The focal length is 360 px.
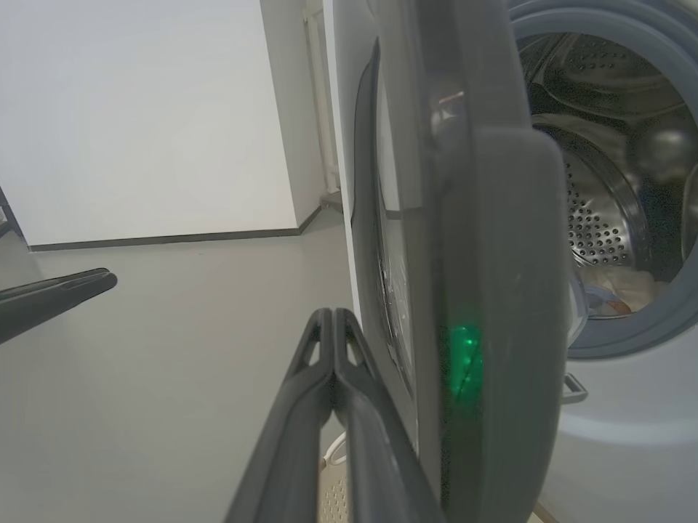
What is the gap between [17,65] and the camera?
1.789 meters

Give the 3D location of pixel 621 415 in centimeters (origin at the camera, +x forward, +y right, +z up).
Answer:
(34.6, 26.1, -14.8)

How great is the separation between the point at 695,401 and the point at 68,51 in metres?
2.545

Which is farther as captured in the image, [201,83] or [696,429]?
[201,83]

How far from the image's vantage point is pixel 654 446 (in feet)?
1.034

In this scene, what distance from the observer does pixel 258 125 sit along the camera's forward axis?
1837 mm

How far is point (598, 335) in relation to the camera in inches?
14.19

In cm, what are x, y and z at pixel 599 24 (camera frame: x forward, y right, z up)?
(28.2, 18.4, 17.5)

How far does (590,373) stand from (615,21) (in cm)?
30.4

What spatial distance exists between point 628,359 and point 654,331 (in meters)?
0.040

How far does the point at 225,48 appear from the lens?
67.86 inches

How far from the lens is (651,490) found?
1.061ft

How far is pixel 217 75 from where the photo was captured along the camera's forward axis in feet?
5.762

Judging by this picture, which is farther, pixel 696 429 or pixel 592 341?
pixel 592 341

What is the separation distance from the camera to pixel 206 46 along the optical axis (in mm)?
1732

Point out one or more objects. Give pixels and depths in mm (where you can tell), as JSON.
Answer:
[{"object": "gasket", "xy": [660, 322], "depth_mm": 303}, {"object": "white wall", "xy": [112, 110]}]

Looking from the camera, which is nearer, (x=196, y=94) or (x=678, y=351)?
(x=678, y=351)

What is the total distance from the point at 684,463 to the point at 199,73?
2096 mm
